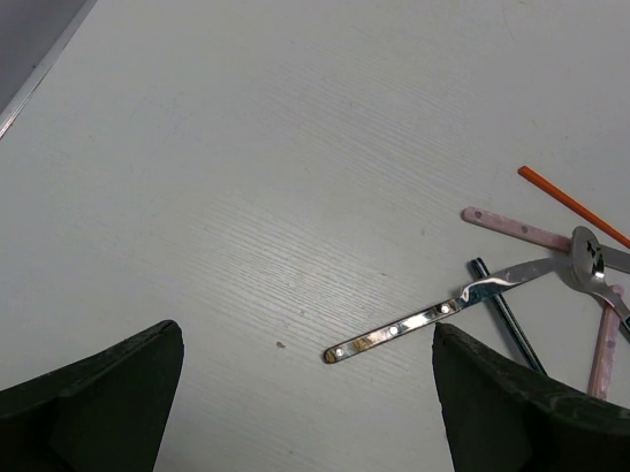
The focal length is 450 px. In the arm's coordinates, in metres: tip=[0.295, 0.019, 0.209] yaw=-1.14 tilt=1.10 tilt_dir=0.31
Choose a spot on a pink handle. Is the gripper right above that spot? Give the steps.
Pink handle: pixel (475, 215)
Spot straight below the gripper: (253, 355)
Gap right in the picture ≈ 0.187 m
Gap up in the picture ≈ 0.122 m
Picture right, in the arm's axes = (cos(yaw), sin(yaw)) = (cos(-1.14), sin(-1.14)) = (0.418, -0.909)
Picture up, in the arm's axes = (-sin(yaw), cos(yaw)) = (0.909, 0.418)
Move = gap right × picture right + gap up × picture up = 0.187 × (0.418, -0.909) + 0.122 × (0.909, 0.418) = (0.189, -0.119) m
New position = tip + move = (0.295, 0.019) + (0.189, -0.119) = (0.484, -0.100) m
Distance to move = √(0.189² + (-0.119)²) = 0.223 m
Lined up (within 0.02 m)? 0.223 ≥ 0.02, so no
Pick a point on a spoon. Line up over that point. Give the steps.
Spoon: pixel (587, 261)
Spot straight below the gripper: (253, 355)
Gap right in the picture ≈ 0.281 m
Gap up in the picture ≈ 0.081 m
Picture right, in the arm's axes = (cos(yaw), sin(yaw)) = (cos(-1.14), sin(-1.14)) = (0.418, -0.909)
Picture up, in the arm's axes = (-sin(yaw), cos(yaw)) = (0.909, 0.418)
Move = gap right × picture right + gap up × picture up = 0.281 × (0.418, -0.909) + 0.081 × (0.909, 0.418) = (0.191, -0.222) m
New position = tip + move = (0.295, 0.019) + (0.191, -0.222) = (0.486, -0.203) m
Distance to move = √(0.191² + (-0.222)²) = 0.293 m
Lined up before the move (within 0.02 m)? 0.293 ≥ 0.02, so no
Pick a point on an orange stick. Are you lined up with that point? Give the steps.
Orange stick: pixel (523, 172)
Spot straight below the gripper: (253, 355)
Gap right in the picture ≈ 0.239 m
Gap up in the picture ≈ 0.168 m
Picture right, in the arm's axes = (cos(yaw), sin(yaw)) = (cos(-1.14), sin(-1.14)) = (0.418, -0.909)
Picture up, in the arm's axes = (-sin(yaw), cos(yaw)) = (0.909, 0.418)
Move = gap right × picture right + gap up × picture up = 0.239 × (0.418, -0.909) + 0.168 × (0.909, 0.418) = (0.253, -0.147) m
New position = tip + move = (0.295, 0.019) + (0.253, -0.147) = (0.548, -0.128) m
Distance to move = √(0.253² + (-0.147)²) = 0.293 m
Lined up (within 0.02 m)? 0.293 ≥ 0.02, so no
